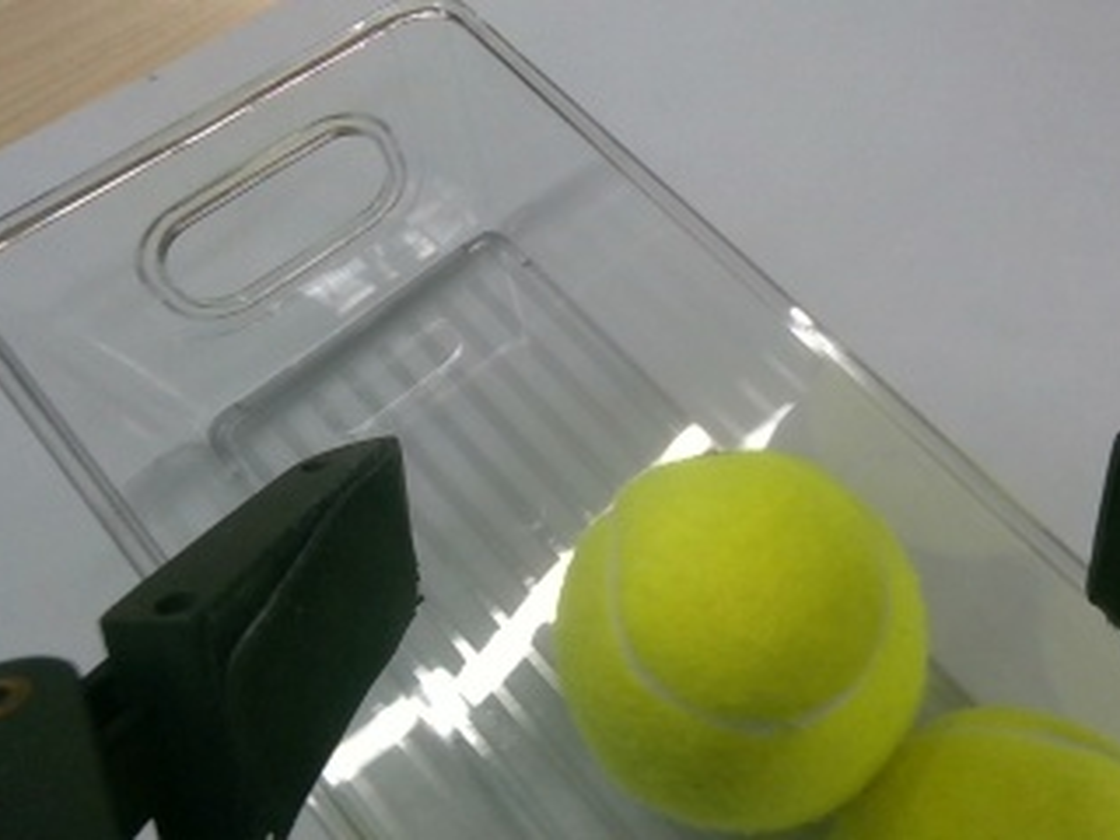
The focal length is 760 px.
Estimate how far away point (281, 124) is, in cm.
14.2
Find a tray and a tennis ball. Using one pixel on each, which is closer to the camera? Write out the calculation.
Tray: pixel (383, 253), depth ≈ 20.6 cm
Tennis ball: pixel (740, 631), depth ≈ 11.3 cm
Compare the depths: 11.3 < 20.6
Answer: tennis ball
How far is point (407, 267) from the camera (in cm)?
20.5
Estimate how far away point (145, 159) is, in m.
0.13
